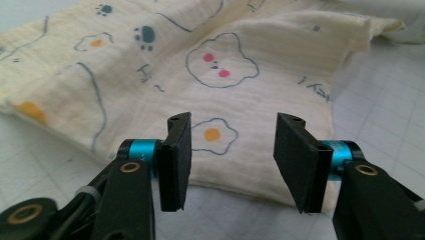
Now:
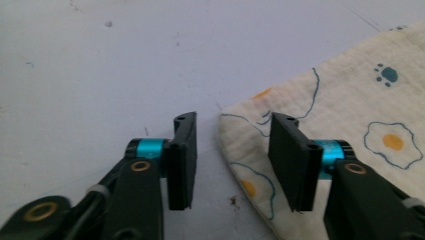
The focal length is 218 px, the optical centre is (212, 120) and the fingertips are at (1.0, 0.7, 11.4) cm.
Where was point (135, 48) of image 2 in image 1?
out of view
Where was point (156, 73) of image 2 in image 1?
out of view
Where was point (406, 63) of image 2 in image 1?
[162, 24]
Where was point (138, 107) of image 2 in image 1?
out of view
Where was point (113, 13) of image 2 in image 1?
out of view
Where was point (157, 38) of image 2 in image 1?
out of view
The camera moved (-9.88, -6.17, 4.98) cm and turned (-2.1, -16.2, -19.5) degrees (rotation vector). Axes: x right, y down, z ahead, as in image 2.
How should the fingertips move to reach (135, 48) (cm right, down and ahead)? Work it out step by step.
Match in image 1: out of view, so can't triangulate
Depth: about 15.3 cm
Right of the camera = (x - centre x) * depth / focal length = (135 - 212) * 15.3 / 218 = -5.4 cm
Down from the camera = (y - centre y) * depth / focal length = (48 - 120) * 15.3 / 218 = -5.1 cm
From the fingertips = (right, down, depth) - fingertips = (-5.4, -5.1, 15.3) - (1.0, 0.7, 11.4) = (-6.4, -5.8, 3.9) cm
Would closing now pinch that exact spot? no
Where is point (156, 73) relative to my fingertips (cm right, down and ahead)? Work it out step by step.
Match in image 1: out of view, so can't triangulate
Depth: about 14.1 cm
Right of the camera = (x - centre x) * depth / focal length = (156 - 212) * 14.1 / 218 = -3.6 cm
Down from the camera = (y - centre y) * depth / focal length = (73 - 120) * 14.1 / 218 = -3.0 cm
From the fingertips = (right, down, depth) - fingertips = (-3.6, -3.0, 14.1) - (1.0, 0.7, 11.4) = (-4.6, -3.7, 2.7) cm
Would closing now pinch that exact spot? no
